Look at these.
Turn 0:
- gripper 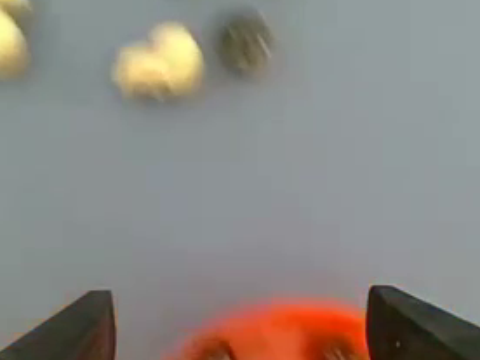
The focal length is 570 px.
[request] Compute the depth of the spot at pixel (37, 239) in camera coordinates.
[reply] Around 21.5 centimetres.
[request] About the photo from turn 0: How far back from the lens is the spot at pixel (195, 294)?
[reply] Around 22.5 centimetres.
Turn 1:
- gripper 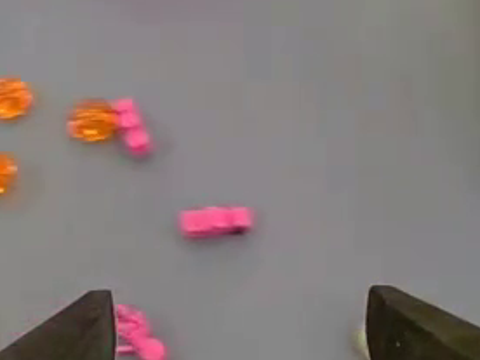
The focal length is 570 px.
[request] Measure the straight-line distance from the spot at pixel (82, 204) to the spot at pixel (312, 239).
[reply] Around 11.8 centimetres.
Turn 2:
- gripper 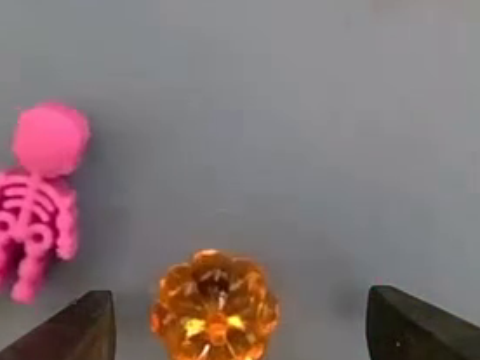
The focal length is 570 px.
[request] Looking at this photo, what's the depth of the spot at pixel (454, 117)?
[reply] Around 10.9 centimetres.
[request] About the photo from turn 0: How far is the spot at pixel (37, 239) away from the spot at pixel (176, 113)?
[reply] Around 7.4 centimetres.
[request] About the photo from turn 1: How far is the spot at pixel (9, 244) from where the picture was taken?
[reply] Around 27.2 centimetres.
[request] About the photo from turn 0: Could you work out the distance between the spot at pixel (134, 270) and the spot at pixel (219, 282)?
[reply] Around 3.5 centimetres.
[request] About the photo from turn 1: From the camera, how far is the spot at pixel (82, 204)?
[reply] Around 28.4 centimetres.
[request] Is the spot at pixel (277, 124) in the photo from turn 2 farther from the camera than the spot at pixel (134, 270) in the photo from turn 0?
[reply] No.
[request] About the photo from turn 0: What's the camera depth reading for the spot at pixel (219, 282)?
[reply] Around 22.8 centimetres.
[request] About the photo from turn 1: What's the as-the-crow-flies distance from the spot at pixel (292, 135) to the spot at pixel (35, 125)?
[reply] Around 13.9 centimetres.
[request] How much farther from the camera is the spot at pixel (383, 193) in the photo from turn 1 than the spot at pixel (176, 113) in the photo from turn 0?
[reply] 7.2 centimetres.
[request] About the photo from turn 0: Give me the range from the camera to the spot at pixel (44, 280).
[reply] Around 21.4 centimetres.
